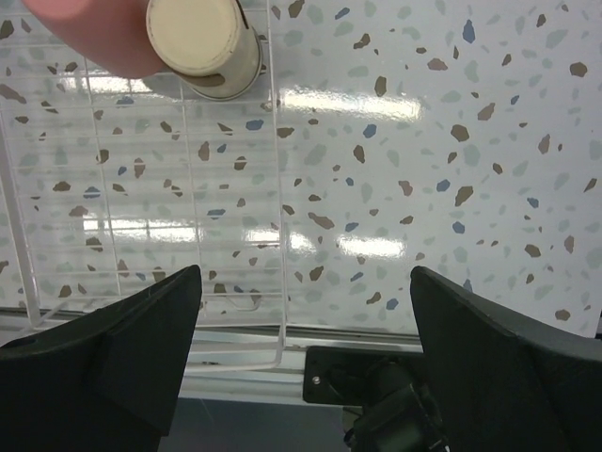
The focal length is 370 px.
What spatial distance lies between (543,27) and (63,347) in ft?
1.559

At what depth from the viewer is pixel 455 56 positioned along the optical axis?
0.376 meters

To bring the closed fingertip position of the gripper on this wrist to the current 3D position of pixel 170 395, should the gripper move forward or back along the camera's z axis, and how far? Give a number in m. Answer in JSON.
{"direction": "back", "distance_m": 0.032}

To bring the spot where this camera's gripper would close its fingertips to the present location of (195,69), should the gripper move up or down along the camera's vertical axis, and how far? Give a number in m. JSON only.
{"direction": "up", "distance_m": 0.129}

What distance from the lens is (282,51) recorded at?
0.372 meters

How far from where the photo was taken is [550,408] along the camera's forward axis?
6.2cm

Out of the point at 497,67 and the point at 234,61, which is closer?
the point at 234,61

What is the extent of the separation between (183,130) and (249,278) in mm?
174

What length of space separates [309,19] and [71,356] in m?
0.382

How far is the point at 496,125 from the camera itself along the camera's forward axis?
0.391 metres

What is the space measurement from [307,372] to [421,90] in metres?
0.336

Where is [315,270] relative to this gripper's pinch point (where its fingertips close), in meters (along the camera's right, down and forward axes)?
(0.009, 0.026, 0.269)

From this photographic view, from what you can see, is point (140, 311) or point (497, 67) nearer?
point (140, 311)

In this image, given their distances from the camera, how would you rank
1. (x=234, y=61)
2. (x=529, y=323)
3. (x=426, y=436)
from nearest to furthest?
(x=529, y=323), (x=234, y=61), (x=426, y=436)

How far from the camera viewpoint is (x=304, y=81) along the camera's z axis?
1.240 ft

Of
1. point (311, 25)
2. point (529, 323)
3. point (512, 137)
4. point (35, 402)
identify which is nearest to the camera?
point (35, 402)

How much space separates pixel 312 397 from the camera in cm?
43.7

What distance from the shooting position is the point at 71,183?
0.393 m

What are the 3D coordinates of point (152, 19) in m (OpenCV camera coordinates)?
(-0.104, -0.142, 0.244)

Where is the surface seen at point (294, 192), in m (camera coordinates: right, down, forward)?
(-0.015, -0.042, 0.401)

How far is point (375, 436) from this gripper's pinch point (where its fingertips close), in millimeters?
237

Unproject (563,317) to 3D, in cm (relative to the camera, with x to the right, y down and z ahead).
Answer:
(30.5, 10.3, 43.7)

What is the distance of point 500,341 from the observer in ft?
0.257

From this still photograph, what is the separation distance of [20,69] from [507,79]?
0.499m

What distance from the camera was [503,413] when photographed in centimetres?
7.7

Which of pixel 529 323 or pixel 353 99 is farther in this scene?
pixel 353 99

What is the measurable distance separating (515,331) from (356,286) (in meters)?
0.345
